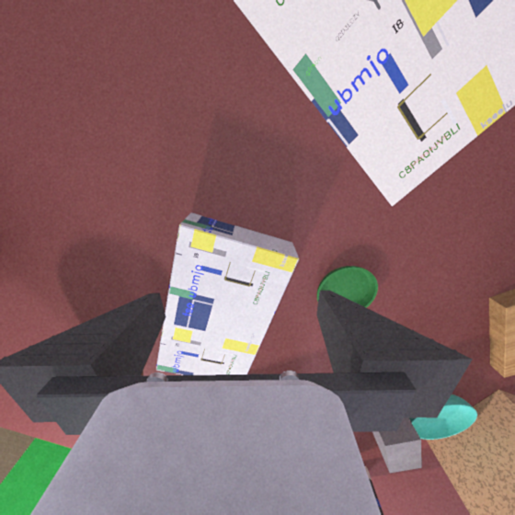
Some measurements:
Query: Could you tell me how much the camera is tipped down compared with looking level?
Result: About 63 deg
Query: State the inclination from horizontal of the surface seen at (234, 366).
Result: About 0 deg
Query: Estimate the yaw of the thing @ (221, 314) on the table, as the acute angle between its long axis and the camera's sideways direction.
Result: About 72 deg
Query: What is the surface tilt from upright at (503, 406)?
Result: About 0 deg
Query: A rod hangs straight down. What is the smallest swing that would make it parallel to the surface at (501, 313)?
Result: About 2 deg
